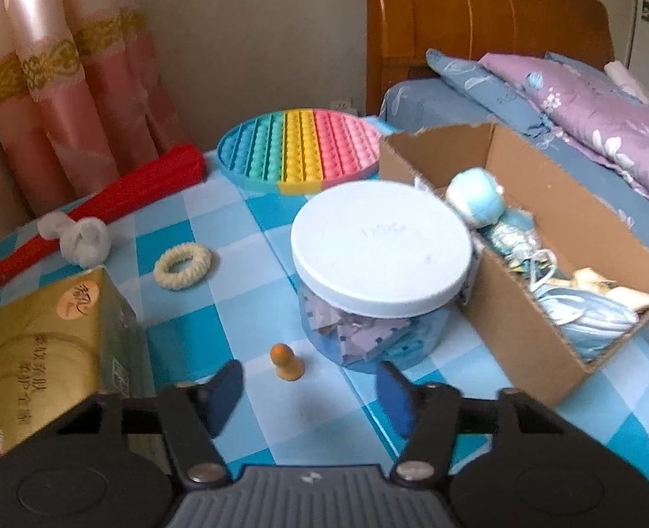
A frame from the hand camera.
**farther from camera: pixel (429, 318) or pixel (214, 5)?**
Pixel (214, 5), I'd say.

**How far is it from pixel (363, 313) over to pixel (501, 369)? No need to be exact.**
approx 11 centimetres

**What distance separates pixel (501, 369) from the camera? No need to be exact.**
Around 20 centimetres.

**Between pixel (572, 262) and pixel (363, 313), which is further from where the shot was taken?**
Pixel (572, 262), I'd say.

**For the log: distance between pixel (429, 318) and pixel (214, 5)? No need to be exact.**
Around 103 centimetres.

